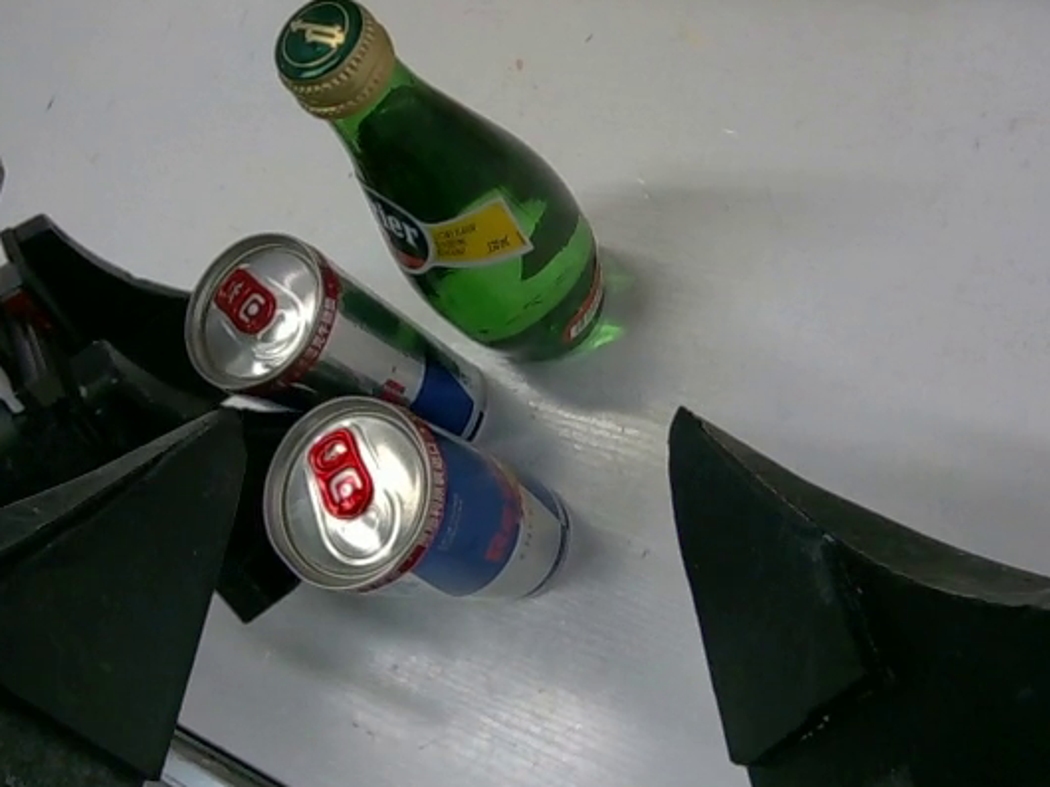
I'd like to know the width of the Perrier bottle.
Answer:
about 4.7 centimetres
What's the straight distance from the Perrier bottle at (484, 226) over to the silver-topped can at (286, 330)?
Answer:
about 6.7 centimetres
